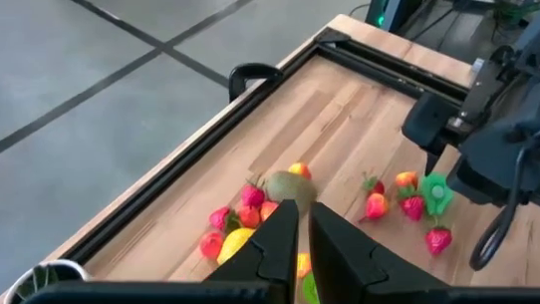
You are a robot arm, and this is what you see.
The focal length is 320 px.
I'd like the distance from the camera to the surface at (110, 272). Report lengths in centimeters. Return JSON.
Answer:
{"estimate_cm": 38.9}
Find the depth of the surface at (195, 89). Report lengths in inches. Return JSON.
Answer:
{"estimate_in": 74.8}
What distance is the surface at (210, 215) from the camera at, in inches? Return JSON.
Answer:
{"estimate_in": 16.9}
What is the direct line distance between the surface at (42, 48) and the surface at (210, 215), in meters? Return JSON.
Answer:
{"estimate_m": 2.272}
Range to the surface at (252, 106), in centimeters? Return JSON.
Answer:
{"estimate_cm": 57.6}
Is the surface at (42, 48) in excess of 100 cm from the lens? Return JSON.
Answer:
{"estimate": true}
